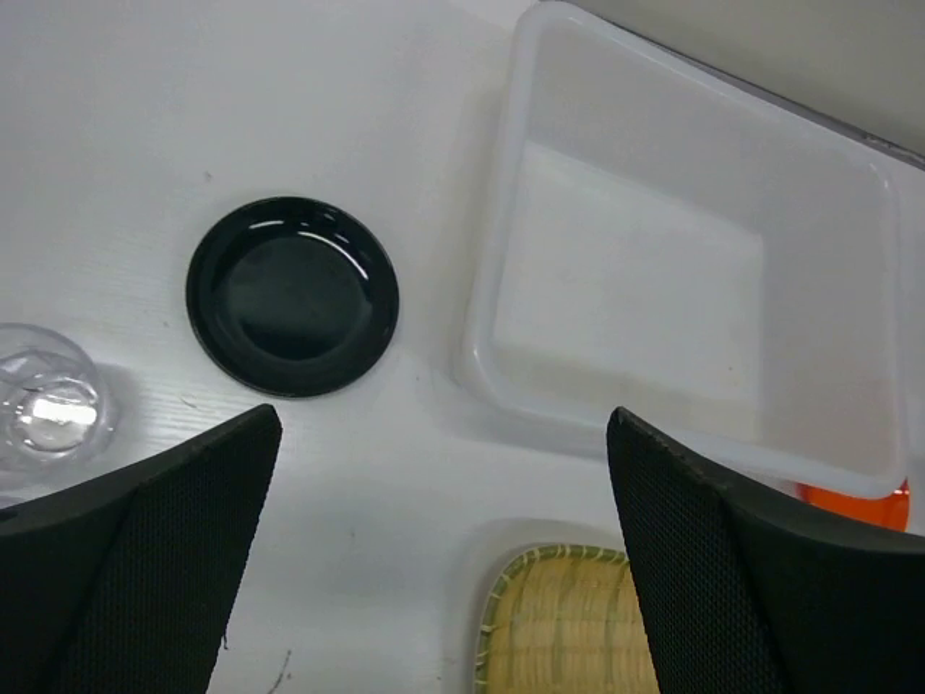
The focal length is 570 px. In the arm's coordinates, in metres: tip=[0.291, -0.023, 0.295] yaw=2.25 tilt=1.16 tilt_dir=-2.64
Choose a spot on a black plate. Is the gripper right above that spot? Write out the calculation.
Black plate: pixel (291, 282)
Spot straight below the gripper: (305, 462)
Error right in the image ≈ -0.021 m
Error up in the image ≈ 0.129 m
Image right, in the arm's axes = (cos(yaw), sin(yaw)) = (cos(2.25), sin(2.25)) = (-0.628, 0.778)
Image up, in the arm's axes = (-sin(yaw), cos(yaw)) = (-0.778, -0.628)
Move = error right × image right + error up × image up = -0.021 × (-0.628, 0.778) + 0.129 × (-0.778, -0.628) = (-0.087, -0.097) m
New position = tip + move = (0.291, -0.023) + (-0.087, -0.097) = (0.204, -0.120) m
Length of the move = √((-0.087)² + (-0.097)²) = 0.130 m
Lined up (within 0.02 m)? 0.130 ≥ 0.02, so no
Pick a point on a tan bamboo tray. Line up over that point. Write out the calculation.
Tan bamboo tray: pixel (564, 632)
Spot straight below the gripper: (305, 462)
Error right in the image ≈ 0.211 m
Error up in the image ≈ -0.128 m
Image right, in the arm's axes = (cos(yaw), sin(yaw)) = (cos(2.25), sin(2.25)) = (-0.628, 0.778)
Image up, in the arm's axes = (-sin(yaw), cos(yaw)) = (-0.778, -0.628)
Move = error right × image right + error up × image up = 0.211 × (-0.628, 0.778) + (-0.128) × (-0.778, -0.628) = (-0.033, 0.245) m
New position = tip + move = (0.291, -0.023) + (-0.033, 0.245) = (0.258, 0.222) m
Length of the move = √((-0.033)² + 0.245²) = 0.247 m
Lined up before the move (within 0.02 m)? 0.247 ≥ 0.02, so no
